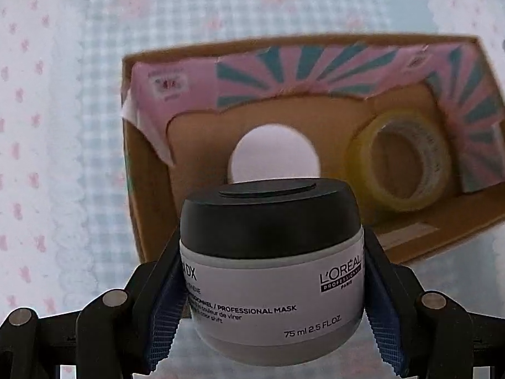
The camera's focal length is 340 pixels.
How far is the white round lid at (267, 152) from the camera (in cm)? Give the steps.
Actual size: about 6.6 cm
Edge pixels: (231, 155), (314, 149)
Size in pixels = sqrt((314 - 231)^2 + (155 - 149)^2) = 83 px
Depth = focal length * actual size / size in pixels = 340 * 6.6 / 83 = 27.0 cm
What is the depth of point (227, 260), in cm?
8.1
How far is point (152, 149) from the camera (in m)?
0.247
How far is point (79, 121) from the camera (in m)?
0.296
